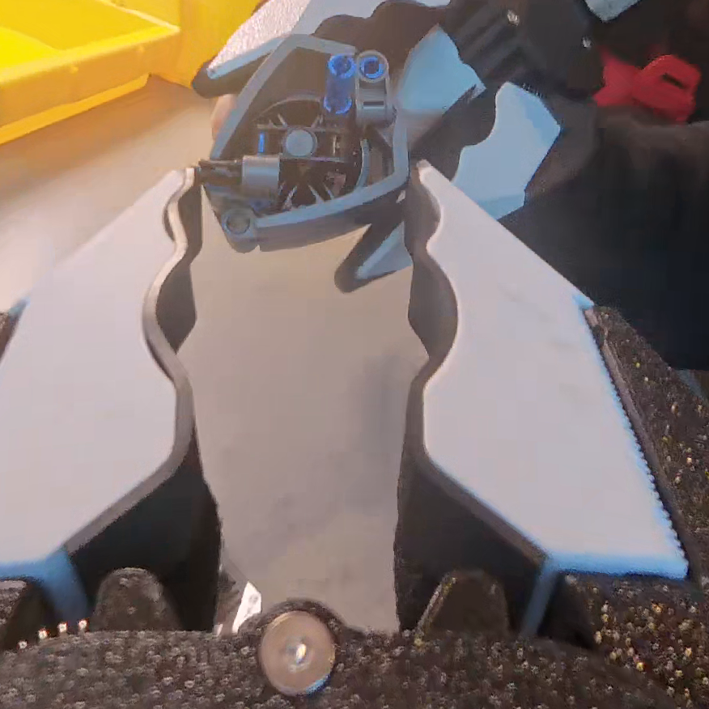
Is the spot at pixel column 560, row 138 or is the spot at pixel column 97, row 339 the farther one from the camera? the spot at pixel column 560, row 138
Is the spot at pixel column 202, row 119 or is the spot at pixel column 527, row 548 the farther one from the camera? the spot at pixel column 202, row 119
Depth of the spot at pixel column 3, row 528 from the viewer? 6.7cm
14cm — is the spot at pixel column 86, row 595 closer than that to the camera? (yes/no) yes
